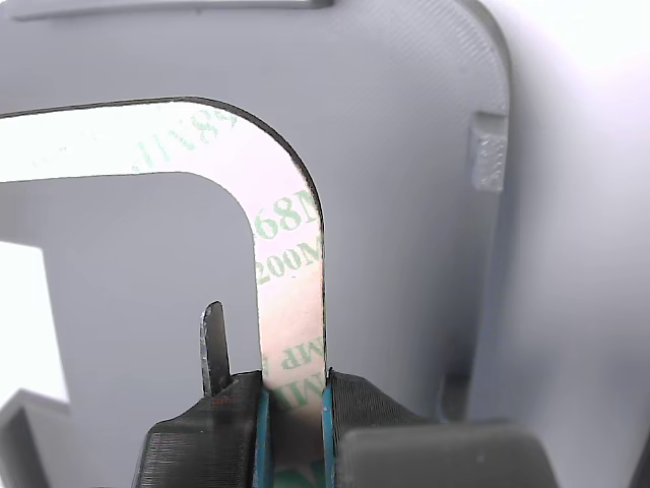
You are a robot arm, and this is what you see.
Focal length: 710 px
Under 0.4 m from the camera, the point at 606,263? yes
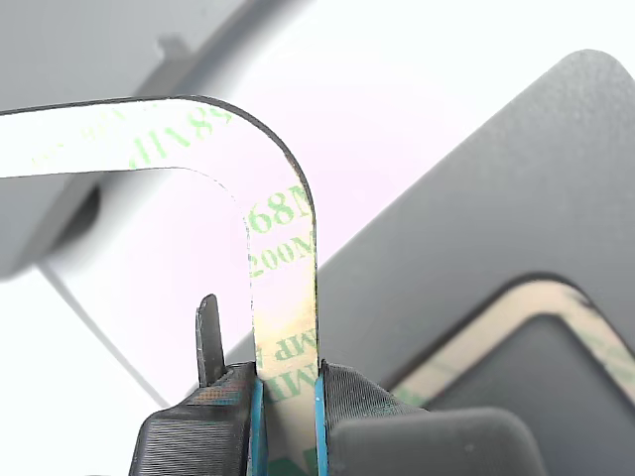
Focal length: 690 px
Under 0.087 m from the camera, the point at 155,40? no
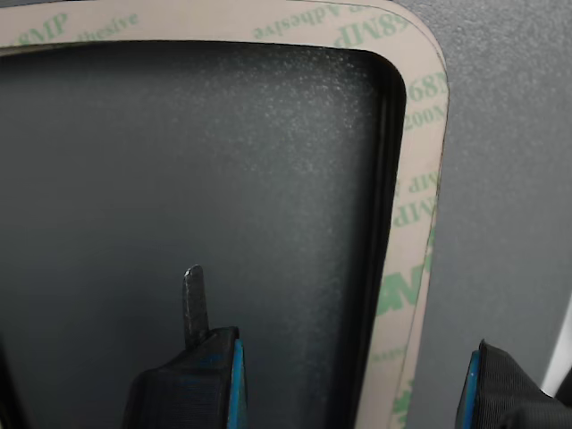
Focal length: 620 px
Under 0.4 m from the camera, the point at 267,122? yes
